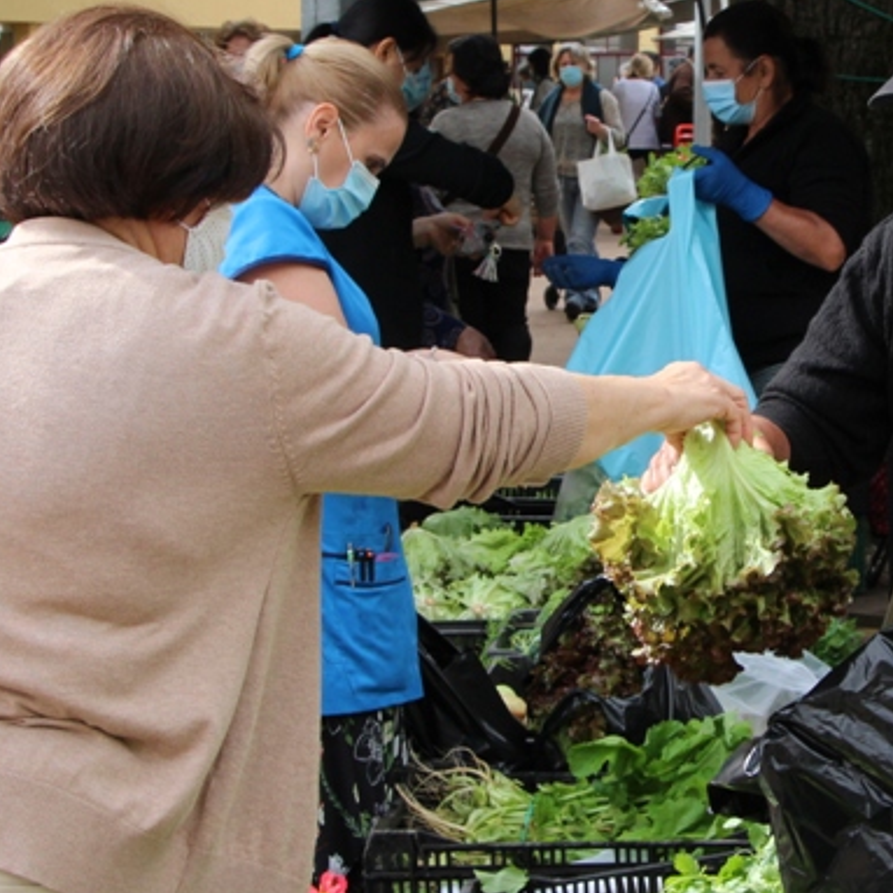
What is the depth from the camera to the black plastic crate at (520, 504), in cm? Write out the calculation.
Edges: (479, 504), (560, 487)
True size across the view ≈ 28.4 cm
Size in the image = √((560 - 479)² + (504 - 487)²) = 83 px
Focal length ≈ 2000 px
Distance = focal length · true size / size in the image = 2000 · 28.4 / 83 = 684.3 cm
